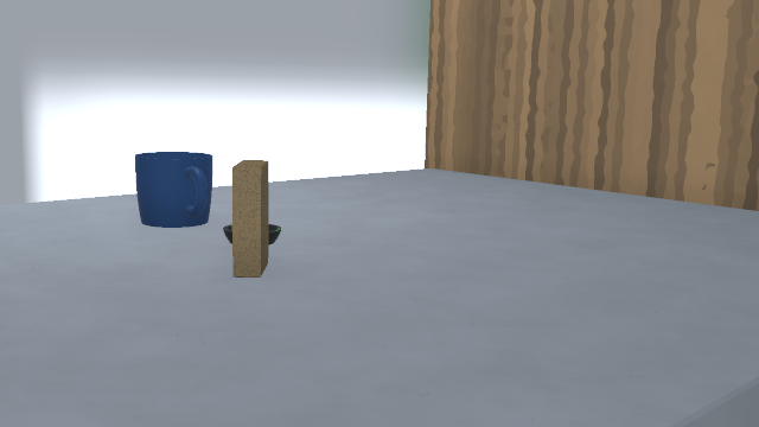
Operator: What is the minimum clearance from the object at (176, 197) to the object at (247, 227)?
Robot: ~129 mm
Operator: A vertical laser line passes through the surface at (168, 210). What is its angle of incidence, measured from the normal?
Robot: ~83°
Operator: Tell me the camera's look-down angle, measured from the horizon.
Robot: ~9°
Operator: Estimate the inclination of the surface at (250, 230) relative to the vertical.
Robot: ~0°
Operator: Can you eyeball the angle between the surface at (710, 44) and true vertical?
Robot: ~0°
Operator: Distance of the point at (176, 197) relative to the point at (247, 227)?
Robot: ~211 mm
